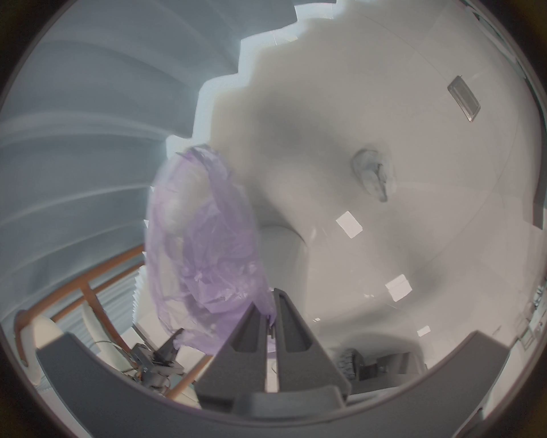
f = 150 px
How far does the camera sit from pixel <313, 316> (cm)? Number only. 44.3
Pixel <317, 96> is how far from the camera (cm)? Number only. 27.1
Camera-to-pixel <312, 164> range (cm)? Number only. 32.4
